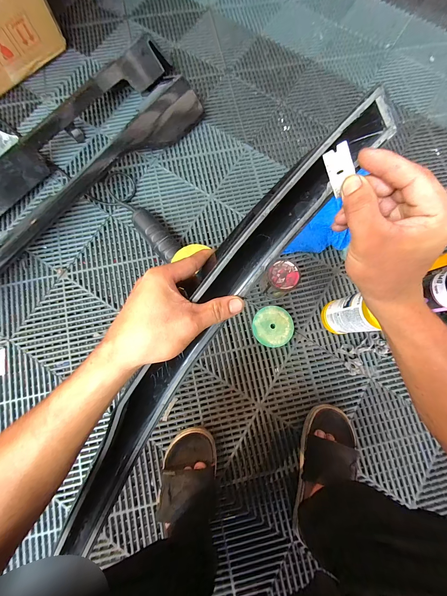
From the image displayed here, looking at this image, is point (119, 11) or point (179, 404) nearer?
point (179, 404)

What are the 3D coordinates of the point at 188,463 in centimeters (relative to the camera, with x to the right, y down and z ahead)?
(-7.7, 36.0, 52.3)

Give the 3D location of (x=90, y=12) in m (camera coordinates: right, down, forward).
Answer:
(-0.434, -0.932, 0.783)

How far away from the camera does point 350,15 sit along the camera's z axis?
2.658 ft

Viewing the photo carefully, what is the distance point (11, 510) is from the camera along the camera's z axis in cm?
18.9

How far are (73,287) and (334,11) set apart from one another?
1.225 metres

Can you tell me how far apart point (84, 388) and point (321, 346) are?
21.48 inches

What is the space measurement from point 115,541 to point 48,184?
879 millimetres

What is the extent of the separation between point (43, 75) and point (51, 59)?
0.055 metres

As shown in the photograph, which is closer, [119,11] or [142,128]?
[142,128]

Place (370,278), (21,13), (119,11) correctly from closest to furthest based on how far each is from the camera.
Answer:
1. (370,278)
2. (21,13)
3. (119,11)

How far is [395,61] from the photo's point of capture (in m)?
0.783

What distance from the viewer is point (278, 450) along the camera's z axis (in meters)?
0.553

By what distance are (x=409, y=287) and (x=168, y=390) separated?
259 millimetres

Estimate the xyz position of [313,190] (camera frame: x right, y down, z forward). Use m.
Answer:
(0.084, -0.101, 0.226)

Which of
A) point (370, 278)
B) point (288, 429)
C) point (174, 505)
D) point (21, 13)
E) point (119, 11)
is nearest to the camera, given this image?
point (370, 278)

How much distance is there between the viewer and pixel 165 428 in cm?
55.8

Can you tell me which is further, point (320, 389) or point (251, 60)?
point (251, 60)

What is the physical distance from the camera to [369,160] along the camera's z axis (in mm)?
195

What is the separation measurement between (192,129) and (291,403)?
2.634 feet

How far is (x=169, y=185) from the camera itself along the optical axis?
67.6 cm

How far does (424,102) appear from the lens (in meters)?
0.751

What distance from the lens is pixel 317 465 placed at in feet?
1.608
